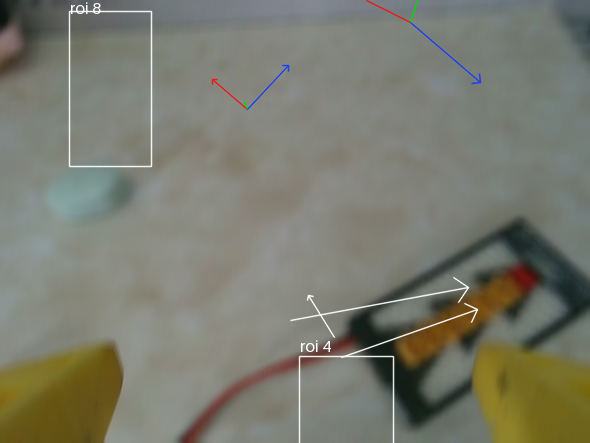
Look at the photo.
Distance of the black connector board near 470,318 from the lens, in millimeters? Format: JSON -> {"value_mm": 210}
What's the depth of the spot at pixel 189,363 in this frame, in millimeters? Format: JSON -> {"value_mm": 229}
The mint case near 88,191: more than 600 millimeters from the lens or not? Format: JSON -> {"value": false}
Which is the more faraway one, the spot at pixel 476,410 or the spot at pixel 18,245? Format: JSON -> {"value": "spot at pixel 18,245"}
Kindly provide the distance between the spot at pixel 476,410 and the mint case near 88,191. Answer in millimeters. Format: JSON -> {"value_mm": 303}
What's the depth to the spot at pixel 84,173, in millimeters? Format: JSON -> {"value_mm": 288}
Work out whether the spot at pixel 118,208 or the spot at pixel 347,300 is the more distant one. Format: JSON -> {"value": "spot at pixel 118,208"}
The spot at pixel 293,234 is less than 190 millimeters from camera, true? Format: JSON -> {"value": false}
